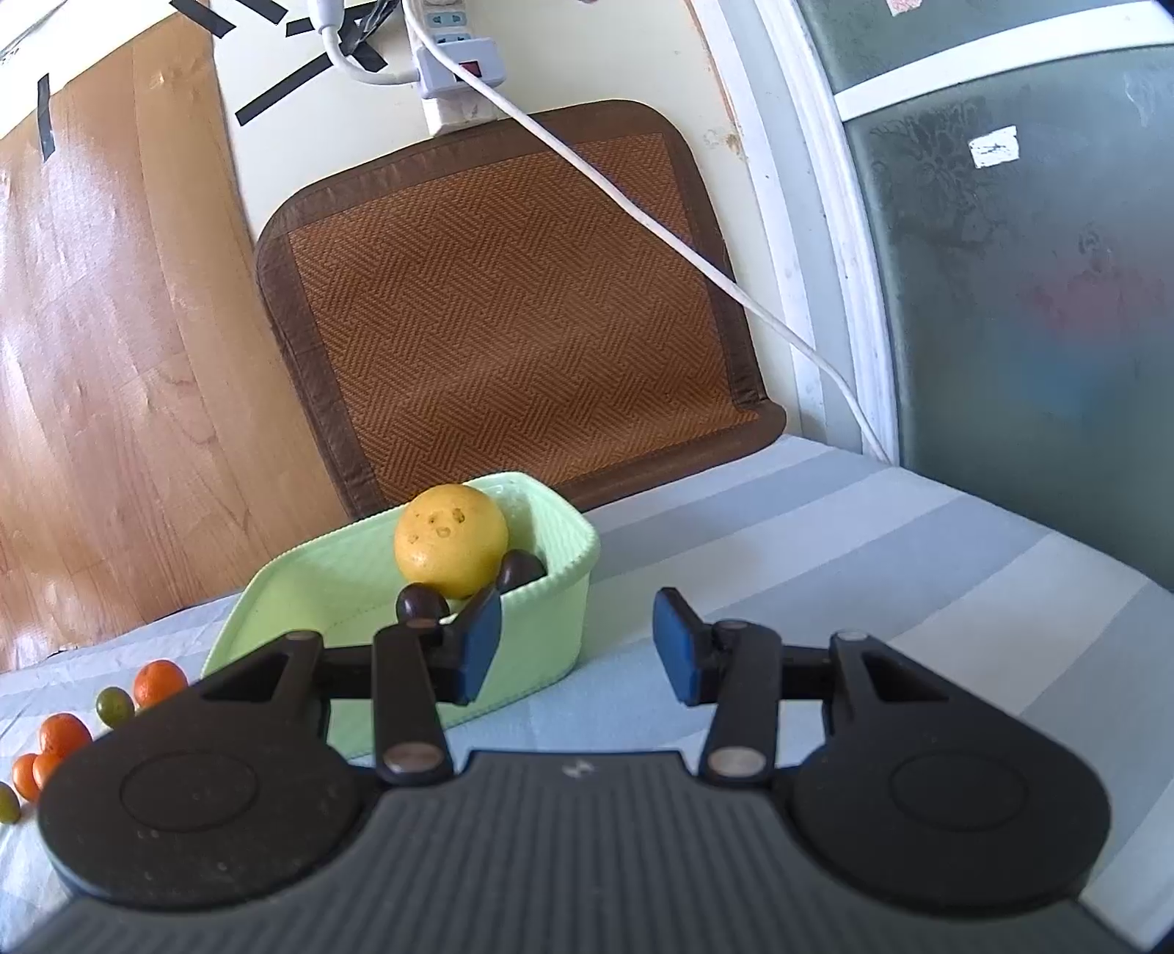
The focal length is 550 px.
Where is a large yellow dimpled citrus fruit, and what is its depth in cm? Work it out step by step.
Location: (450, 534)
Edges: (431, 585), (472, 488)
Apparent size = sqrt((472 - 431)^2 + (585 - 488)^2) = 105 px
Actual size ≈ 5.6 cm
Depth = focal length * actual size / apparent size = 550 * 5.6 / 105 = 29.3 cm
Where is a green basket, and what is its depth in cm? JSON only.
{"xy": [336, 584], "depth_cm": 31.1}
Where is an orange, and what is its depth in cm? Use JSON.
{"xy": [161, 677], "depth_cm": 23.8}
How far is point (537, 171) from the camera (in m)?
0.39
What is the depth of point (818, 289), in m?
0.45
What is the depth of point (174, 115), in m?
0.31
